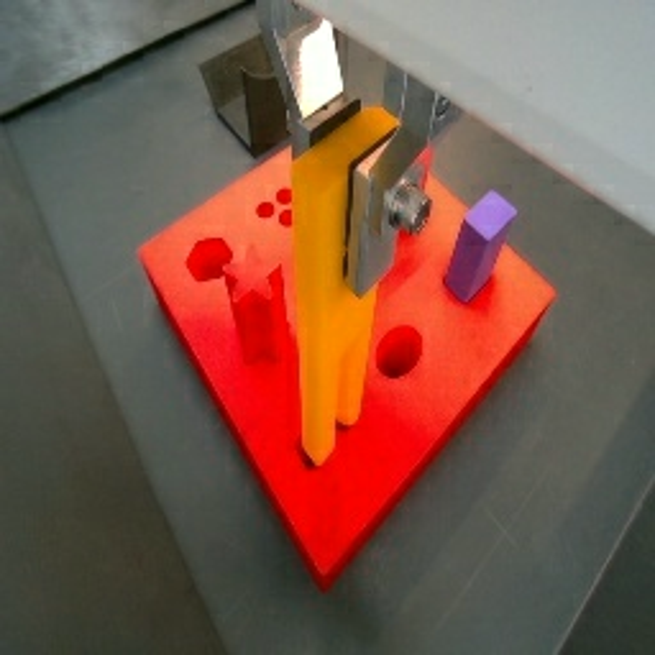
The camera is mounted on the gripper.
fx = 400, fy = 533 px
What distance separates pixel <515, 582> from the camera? 0.258 meters
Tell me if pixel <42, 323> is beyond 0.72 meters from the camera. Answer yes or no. No
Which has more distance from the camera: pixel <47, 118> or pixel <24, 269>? Pixel <47, 118>
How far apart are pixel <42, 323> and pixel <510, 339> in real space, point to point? 0.348 meters
